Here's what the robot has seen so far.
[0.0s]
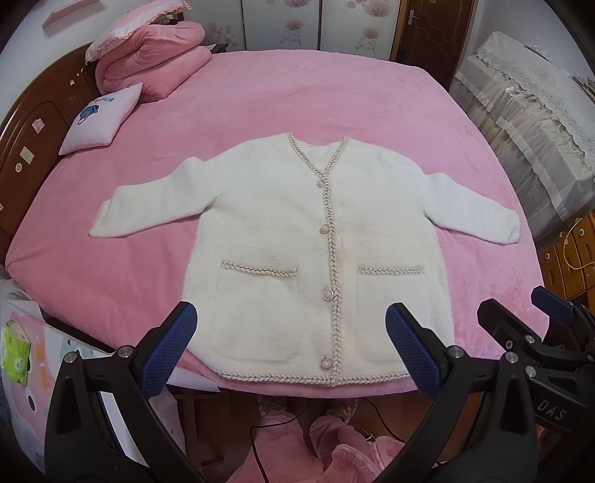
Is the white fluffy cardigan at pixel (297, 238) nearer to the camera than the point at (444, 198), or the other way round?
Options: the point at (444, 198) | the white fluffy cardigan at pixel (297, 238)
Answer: the white fluffy cardigan at pixel (297, 238)
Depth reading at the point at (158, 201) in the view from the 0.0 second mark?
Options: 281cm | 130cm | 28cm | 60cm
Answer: 60cm
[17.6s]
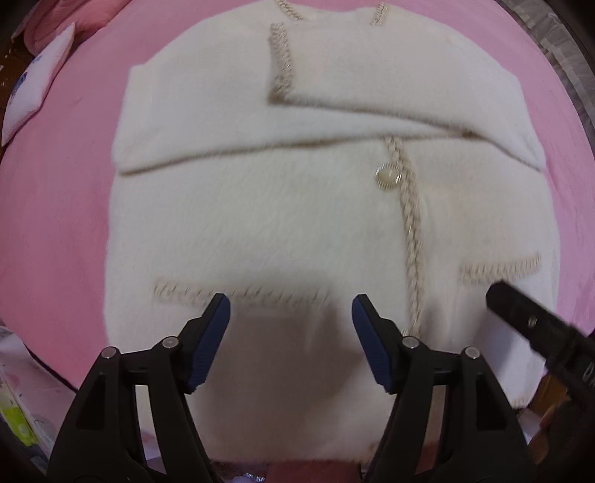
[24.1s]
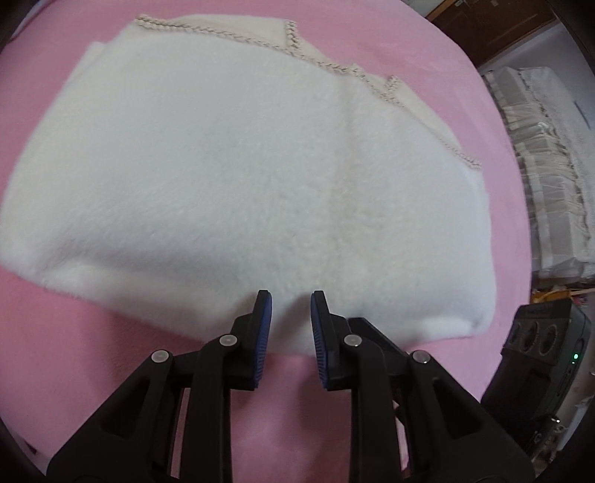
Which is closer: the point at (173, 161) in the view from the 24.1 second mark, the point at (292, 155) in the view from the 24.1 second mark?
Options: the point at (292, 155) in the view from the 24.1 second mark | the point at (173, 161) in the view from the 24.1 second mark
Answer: the point at (173, 161) in the view from the 24.1 second mark
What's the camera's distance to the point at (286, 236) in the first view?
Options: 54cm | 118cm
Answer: 54cm
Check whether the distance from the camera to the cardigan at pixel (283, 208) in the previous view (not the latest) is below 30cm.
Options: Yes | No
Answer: Yes
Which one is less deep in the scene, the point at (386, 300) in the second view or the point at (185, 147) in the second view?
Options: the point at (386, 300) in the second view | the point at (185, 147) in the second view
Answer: the point at (386, 300) in the second view
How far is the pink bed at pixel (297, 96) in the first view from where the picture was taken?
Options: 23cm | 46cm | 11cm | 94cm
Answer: 94cm
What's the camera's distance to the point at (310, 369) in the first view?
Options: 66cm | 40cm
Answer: 40cm
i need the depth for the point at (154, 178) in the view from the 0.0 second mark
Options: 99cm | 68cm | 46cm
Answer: 68cm
